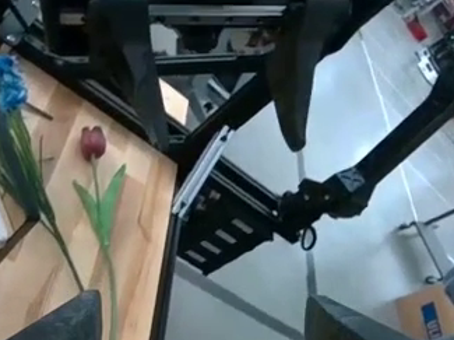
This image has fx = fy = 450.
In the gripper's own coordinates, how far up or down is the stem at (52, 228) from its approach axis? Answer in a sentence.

The gripper should go 113mm down.

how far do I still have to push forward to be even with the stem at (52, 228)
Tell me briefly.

Close to 401mm.

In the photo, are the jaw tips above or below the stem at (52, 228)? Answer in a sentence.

In the photo, the jaw tips are below the stem at (52, 228).

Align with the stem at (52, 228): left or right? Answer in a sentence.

The answer is left.

